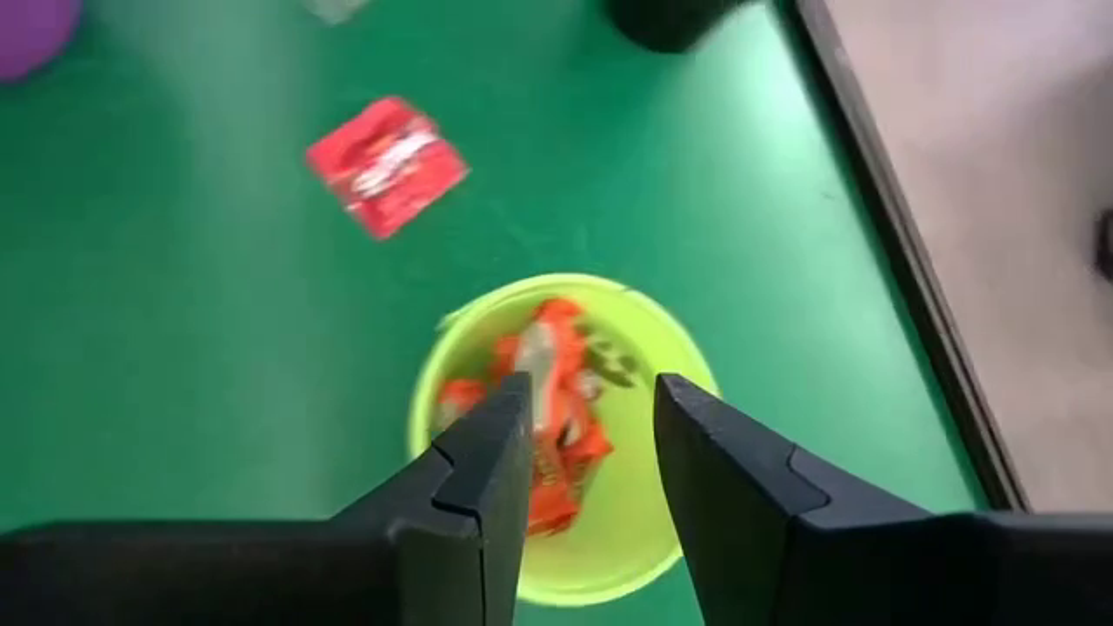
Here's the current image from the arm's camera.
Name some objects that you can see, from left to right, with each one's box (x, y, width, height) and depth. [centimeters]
- red packet: [306, 97, 162, 141]; 37.2 cm
- lime green bowl: [409, 275, 309, 332]; 28.2 cm
- red packet: [527, 438, 52, 98]; 31.5 cm
- red packet: [562, 416, 52, 85]; 34.5 cm

